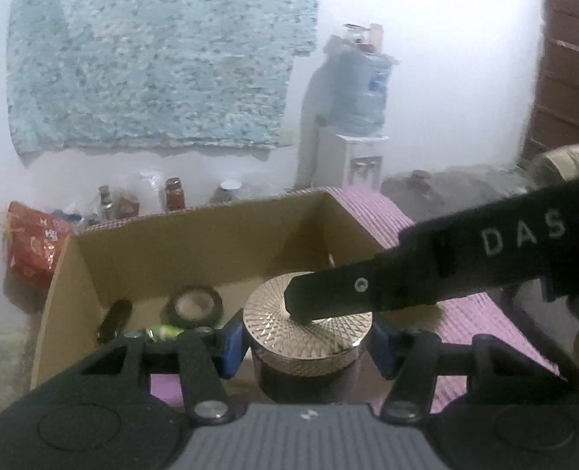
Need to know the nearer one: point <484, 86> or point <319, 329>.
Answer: Point <319, 329>.
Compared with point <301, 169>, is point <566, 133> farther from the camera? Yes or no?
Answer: Yes.
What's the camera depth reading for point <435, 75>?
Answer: 1.68 metres from the camera.
